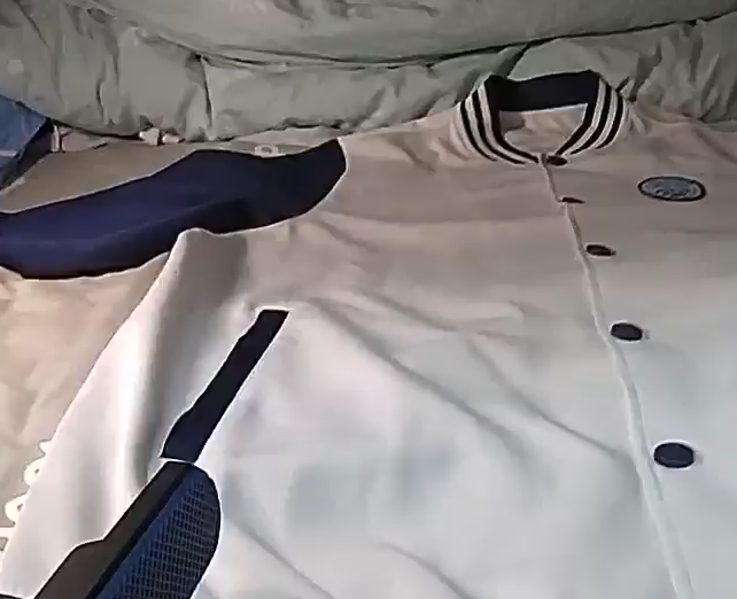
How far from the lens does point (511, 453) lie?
281 mm

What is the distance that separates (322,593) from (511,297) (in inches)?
9.85

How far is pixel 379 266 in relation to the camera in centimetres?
50.1

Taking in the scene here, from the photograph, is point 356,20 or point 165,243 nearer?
point 165,243

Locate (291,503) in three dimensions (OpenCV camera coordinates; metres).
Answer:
(-0.032, 0.077, 0.263)

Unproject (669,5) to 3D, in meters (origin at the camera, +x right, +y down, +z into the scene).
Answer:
(0.358, -0.363, 0.755)

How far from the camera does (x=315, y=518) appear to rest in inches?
10.12

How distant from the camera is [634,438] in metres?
0.286

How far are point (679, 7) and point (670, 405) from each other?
2.156ft

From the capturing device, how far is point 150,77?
2.803 feet

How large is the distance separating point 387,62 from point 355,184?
0.221m

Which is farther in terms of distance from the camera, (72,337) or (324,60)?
(324,60)

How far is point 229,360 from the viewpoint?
0.372 metres

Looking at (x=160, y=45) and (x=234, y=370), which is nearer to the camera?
(x=234, y=370)

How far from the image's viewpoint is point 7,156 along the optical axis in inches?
31.97

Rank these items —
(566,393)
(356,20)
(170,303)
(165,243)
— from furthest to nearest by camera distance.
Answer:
(356,20)
(165,243)
(170,303)
(566,393)

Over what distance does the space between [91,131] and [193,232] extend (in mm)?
535

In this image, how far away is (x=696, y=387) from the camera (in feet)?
1.029

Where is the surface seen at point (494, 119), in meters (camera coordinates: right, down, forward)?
(0.133, -0.195, 0.742)

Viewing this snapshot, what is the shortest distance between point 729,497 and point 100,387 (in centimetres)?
28.5

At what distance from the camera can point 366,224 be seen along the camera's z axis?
577 millimetres

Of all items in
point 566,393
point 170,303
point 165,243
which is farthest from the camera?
point 165,243

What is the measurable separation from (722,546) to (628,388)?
0.117 metres
